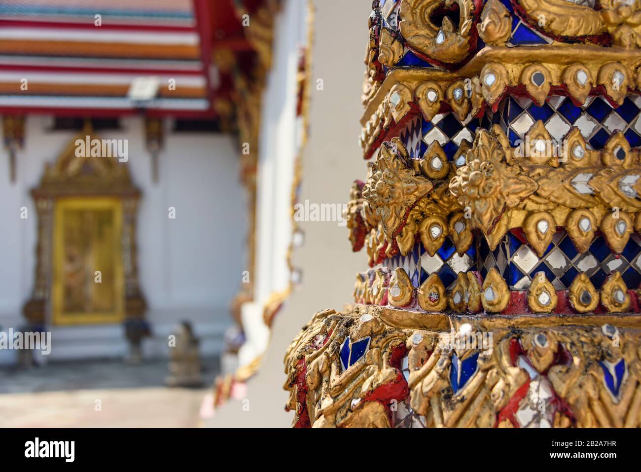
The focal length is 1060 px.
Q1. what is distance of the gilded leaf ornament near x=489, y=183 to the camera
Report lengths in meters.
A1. 1.594 m

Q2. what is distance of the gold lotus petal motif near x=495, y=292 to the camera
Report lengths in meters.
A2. 1.630 m

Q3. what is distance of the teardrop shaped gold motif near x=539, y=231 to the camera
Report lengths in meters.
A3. 1.623 m

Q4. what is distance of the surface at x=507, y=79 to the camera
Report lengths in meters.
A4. 1.620 m

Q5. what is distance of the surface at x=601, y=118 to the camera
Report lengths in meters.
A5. 1.677 m

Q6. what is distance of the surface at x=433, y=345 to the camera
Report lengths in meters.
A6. 1.643 m

